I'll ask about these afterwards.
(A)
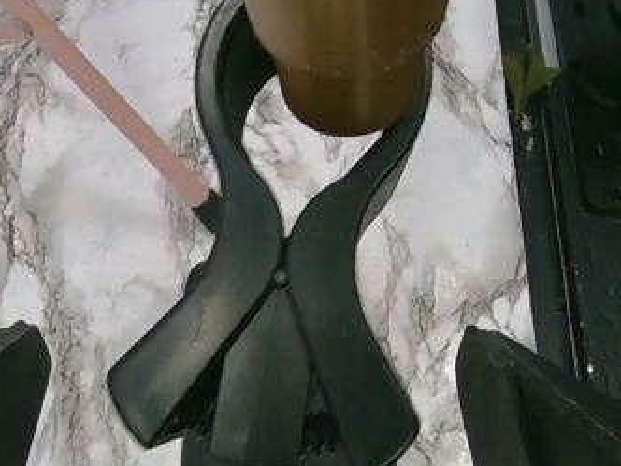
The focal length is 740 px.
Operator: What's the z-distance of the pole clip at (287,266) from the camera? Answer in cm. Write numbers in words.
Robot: Thirteen centimetres
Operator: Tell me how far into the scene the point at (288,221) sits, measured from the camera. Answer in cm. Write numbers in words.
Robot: Forty-four centimetres
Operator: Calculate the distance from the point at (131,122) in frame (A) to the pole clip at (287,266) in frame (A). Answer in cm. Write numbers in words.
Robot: Twenty-eight centimetres
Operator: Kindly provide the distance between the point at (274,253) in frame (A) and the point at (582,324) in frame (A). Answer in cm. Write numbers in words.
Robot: Thirty-four centimetres
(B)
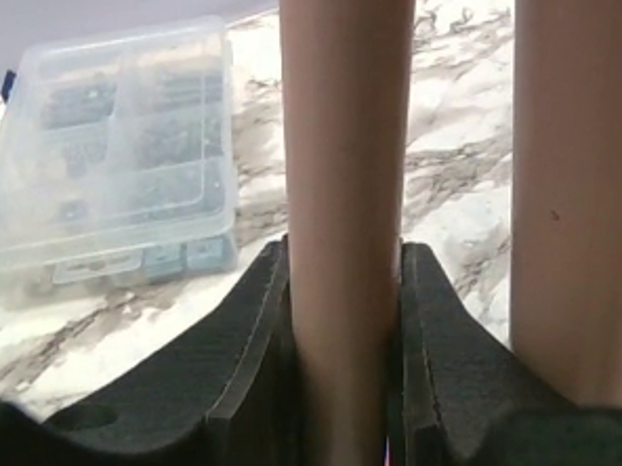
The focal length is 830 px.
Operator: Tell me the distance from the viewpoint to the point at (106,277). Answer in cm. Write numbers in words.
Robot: Forty-four centimetres
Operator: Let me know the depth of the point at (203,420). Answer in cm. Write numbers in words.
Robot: Seven centimetres
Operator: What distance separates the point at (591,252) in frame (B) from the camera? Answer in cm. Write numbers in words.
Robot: Nine centimetres
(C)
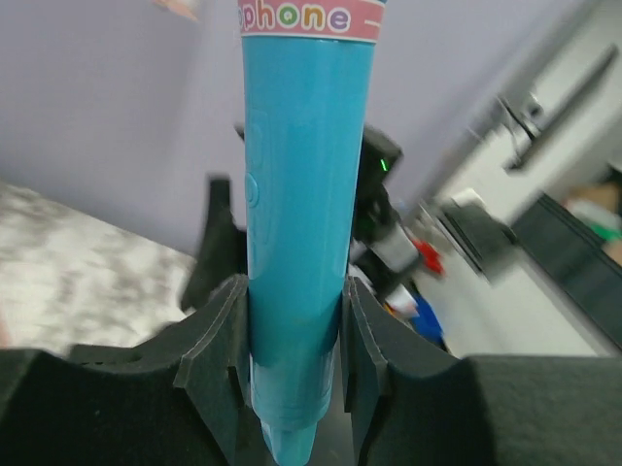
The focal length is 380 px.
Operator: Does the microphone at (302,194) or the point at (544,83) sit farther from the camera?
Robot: The point at (544,83)
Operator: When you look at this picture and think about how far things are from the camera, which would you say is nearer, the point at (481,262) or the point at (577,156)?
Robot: The point at (481,262)
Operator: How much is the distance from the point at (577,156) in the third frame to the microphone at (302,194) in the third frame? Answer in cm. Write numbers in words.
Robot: Three hundred centimetres
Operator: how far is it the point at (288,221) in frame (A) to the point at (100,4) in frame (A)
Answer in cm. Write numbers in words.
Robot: Twenty-two centimetres
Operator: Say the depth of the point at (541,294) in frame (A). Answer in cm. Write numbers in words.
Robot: Forty-three centimetres
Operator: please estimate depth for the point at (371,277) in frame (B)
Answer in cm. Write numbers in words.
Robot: Ten centimetres
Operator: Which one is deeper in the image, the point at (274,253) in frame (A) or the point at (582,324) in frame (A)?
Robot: The point at (582,324) in frame (A)
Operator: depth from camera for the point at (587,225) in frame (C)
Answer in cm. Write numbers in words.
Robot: Two hundred twenty-three centimetres
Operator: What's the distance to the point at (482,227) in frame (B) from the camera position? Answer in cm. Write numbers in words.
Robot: Forty-four centimetres
